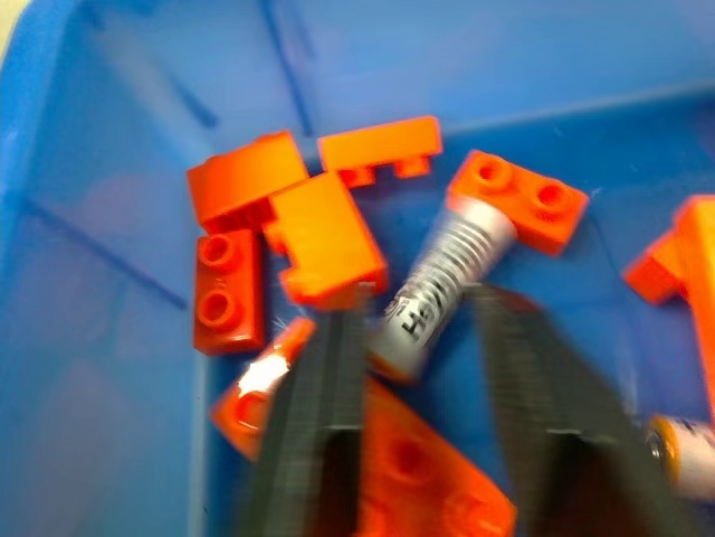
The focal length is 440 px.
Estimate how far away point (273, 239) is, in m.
0.12
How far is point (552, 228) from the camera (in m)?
0.12
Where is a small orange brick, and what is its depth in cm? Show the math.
Location: (515, 199)
Opposite edges: (457, 172), (575, 228)
Size in pixels = √((575 − 457)² + (228 − 172)²) = 131 px
Physical size ≈ 3.5 cm
Depth = focal length × physical size ÷ size in pixels = 440 × 3.5 ÷ 131 = 11.8 cm
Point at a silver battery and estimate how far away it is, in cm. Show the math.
Location: (435, 294)
Opposite edges: (377, 363), (491, 204)
Size in pixels = √((491 − 377)² + (363 − 204)²) = 196 px
Physical size ≈ 5.2 cm
Depth = focal length × physical size ÷ size in pixels = 440 × 5.2 ÷ 196 = 11.7 cm
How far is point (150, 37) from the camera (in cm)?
10.7
